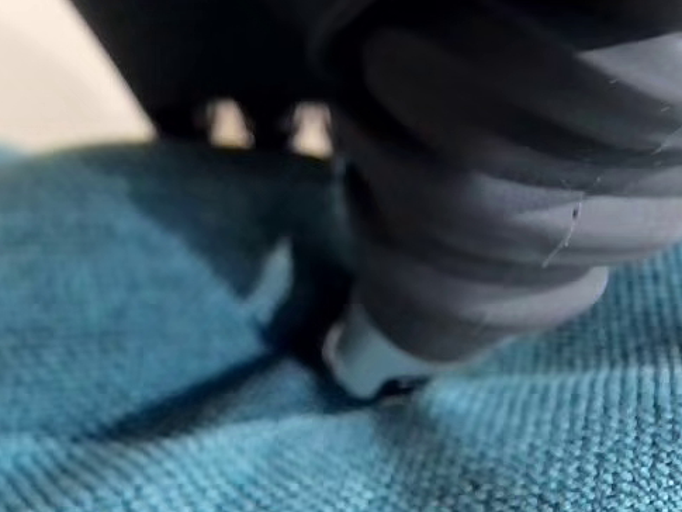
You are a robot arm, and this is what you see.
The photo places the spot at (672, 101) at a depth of 6.9 cm.
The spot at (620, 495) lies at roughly 6.0 cm from the camera.
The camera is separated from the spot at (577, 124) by 6.8 cm.
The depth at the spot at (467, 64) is 6.7 cm.
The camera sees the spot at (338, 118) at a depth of 7.6 cm.
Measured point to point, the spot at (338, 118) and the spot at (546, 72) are 3.1 cm apart.
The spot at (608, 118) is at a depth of 7.0 cm.
